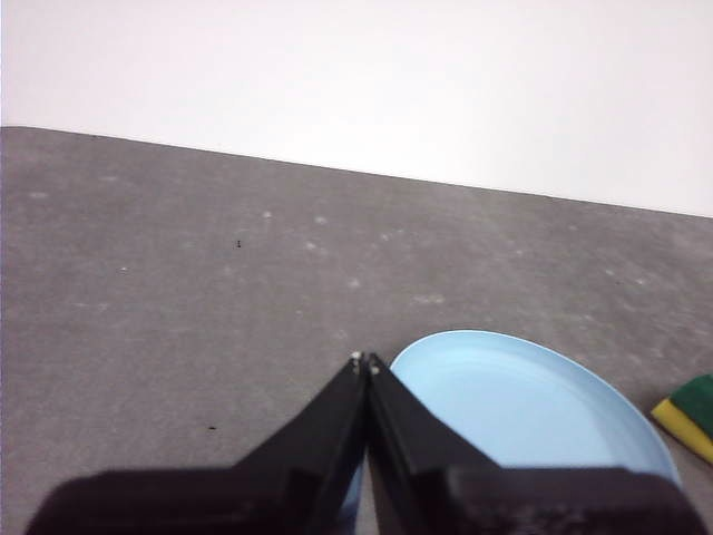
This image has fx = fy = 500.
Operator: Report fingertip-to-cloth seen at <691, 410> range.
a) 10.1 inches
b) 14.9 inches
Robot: b)
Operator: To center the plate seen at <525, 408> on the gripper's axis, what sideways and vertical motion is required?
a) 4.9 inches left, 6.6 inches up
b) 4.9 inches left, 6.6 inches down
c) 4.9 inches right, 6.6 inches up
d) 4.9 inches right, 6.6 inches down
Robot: d)
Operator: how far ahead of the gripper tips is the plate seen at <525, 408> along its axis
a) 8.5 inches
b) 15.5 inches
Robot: a)
